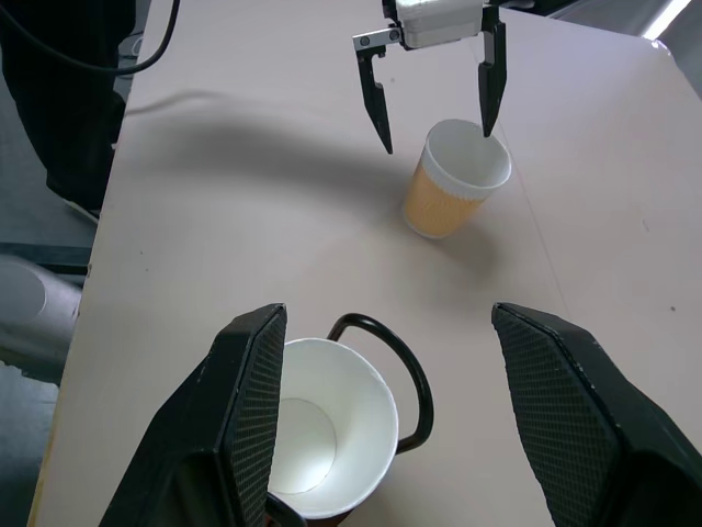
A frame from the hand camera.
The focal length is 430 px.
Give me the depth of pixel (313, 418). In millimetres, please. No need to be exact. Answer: 269 mm
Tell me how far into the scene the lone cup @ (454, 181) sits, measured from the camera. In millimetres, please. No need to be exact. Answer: 323 mm
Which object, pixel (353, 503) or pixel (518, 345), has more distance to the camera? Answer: pixel (353, 503)
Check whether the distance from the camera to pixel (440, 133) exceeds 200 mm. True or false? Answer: true
